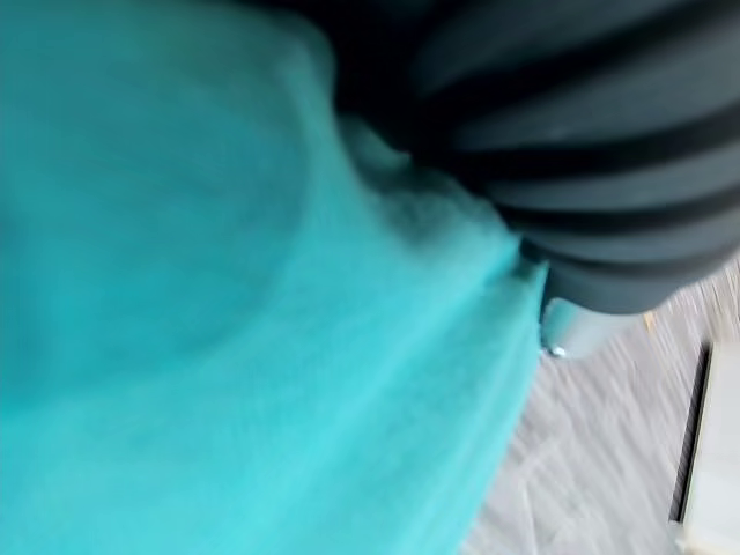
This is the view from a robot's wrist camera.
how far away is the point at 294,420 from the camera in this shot 6.5 centimetres
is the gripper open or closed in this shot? Can't tell, no fingers or jaws are clearly visible.
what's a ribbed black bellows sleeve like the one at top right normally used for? covering and protecting moving parts
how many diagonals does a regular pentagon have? A regular pentagon has five diagonals.
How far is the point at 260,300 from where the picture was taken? 6.2 centimetres
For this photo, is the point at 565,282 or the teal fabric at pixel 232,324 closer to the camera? the teal fabric at pixel 232,324
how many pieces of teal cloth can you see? just one
